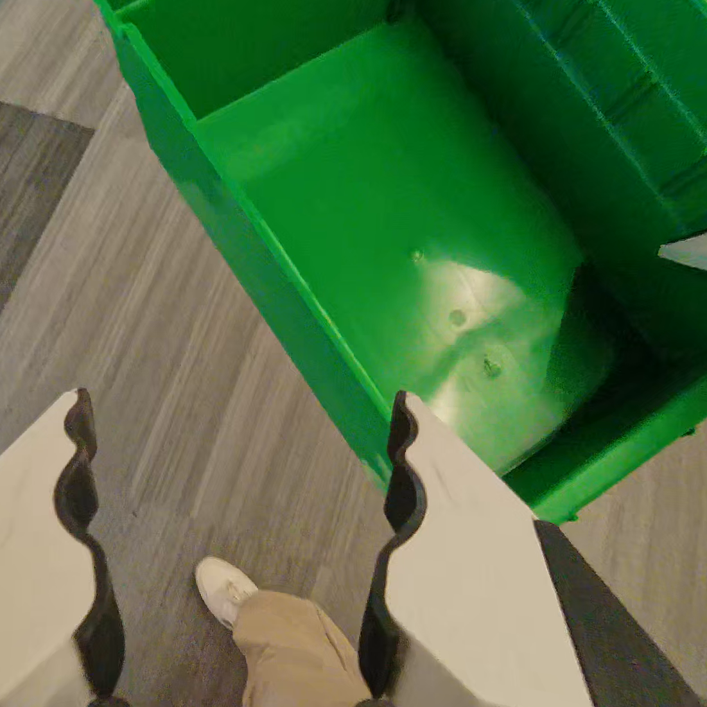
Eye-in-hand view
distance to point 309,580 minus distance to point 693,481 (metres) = -0.305
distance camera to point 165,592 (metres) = 0.982
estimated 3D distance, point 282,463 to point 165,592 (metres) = 0.384
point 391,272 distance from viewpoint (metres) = 0.314
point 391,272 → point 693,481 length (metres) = 1.351
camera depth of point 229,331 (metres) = 1.275
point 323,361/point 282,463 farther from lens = point 282,463
